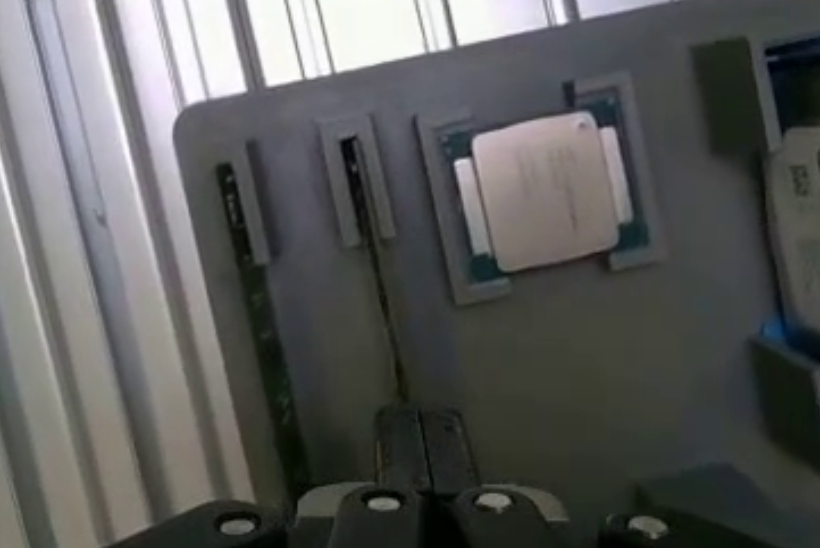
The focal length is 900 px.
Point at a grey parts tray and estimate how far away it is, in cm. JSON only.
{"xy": [596, 376], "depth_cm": 27.6}
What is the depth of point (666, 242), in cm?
27.5
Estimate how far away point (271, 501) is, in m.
0.278
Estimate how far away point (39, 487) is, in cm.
28.6
